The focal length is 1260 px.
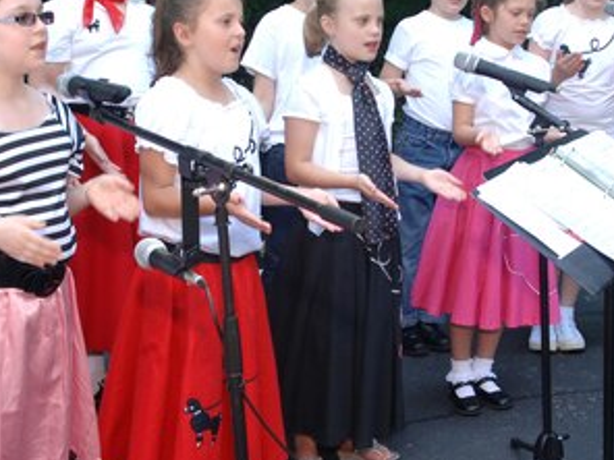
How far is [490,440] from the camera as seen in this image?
4.76 meters

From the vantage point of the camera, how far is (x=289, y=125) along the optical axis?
4156 millimetres

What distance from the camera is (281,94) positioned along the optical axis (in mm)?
5404

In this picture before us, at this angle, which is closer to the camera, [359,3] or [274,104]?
[359,3]

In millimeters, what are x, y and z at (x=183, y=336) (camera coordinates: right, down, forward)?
(-364, 316, 3719)

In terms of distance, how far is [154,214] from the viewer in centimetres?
370

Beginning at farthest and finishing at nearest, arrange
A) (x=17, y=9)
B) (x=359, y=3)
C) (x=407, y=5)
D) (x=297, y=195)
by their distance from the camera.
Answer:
1. (x=407, y=5)
2. (x=359, y=3)
3. (x=17, y=9)
4. (x=297, y=195)

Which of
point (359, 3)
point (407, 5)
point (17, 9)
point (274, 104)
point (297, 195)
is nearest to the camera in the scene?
point (297, 195)

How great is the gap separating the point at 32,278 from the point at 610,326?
1.54 meters

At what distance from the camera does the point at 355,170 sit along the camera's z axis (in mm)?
4251

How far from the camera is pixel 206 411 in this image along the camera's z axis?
3.74 metres

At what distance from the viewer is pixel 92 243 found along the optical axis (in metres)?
4.63

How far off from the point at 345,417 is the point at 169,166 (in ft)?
4.08

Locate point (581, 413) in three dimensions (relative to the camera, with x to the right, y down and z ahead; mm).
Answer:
(1108, 740, 5033)

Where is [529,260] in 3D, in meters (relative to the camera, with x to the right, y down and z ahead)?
(0.89, 0.12, 5.02)

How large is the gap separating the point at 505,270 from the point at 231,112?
5.41 ft

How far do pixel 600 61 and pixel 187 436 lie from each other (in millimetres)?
2770

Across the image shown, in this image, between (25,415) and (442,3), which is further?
(442,3)

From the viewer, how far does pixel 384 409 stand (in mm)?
4412

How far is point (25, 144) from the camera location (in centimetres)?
326

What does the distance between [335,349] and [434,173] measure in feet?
2.36

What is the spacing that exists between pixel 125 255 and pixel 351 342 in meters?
0.86
